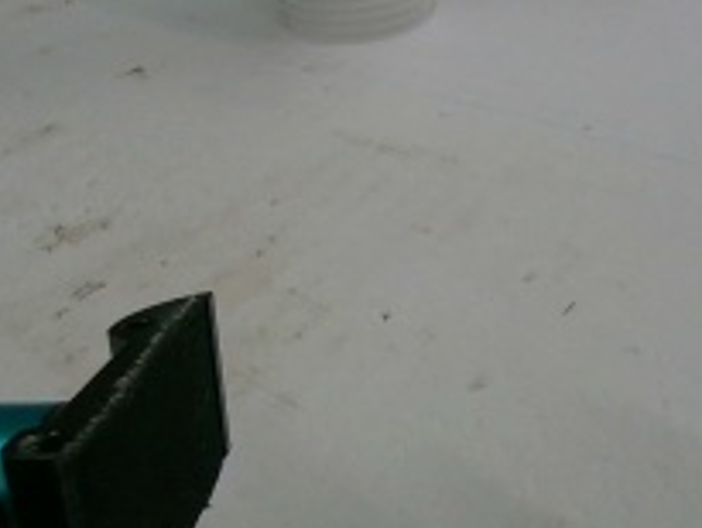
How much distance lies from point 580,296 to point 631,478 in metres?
0.053

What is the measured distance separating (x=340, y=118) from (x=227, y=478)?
0.491ft

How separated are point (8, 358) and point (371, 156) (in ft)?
0.393

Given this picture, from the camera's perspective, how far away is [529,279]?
185 millimetres

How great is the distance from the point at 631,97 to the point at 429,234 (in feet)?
0.327

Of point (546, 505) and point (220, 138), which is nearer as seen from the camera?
point (546, 505)

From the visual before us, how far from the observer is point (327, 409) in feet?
0.529

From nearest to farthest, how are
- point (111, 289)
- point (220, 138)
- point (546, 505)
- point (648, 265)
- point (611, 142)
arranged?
point (546, 505) → point (648, 265) → point (111, 289) → point (611, 142) → point (220, 138)

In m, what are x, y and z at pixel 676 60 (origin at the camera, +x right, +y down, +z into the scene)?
(0.121, -0.076, 0.268)

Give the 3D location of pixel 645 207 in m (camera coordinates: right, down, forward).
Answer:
(0.082, -0.016, 0.201)

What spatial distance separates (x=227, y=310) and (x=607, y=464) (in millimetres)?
100

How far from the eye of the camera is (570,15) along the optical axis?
12.30 inches

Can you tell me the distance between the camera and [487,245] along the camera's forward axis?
0.650 feet

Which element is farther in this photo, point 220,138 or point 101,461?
point 220,138

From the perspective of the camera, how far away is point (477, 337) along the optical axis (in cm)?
17.1

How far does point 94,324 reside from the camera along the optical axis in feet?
0.640

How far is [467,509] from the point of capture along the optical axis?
0.137 meters

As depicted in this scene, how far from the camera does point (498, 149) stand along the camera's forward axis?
235 millimetres

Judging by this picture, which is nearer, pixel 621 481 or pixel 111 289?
pixel 621 481

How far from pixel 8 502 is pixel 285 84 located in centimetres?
24.1

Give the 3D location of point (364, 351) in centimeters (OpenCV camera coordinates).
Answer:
(0.4, 2.0, 17.3)

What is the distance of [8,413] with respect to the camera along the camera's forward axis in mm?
79

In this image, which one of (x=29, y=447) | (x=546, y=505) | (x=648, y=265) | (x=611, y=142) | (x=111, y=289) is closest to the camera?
(x=29, y=447)
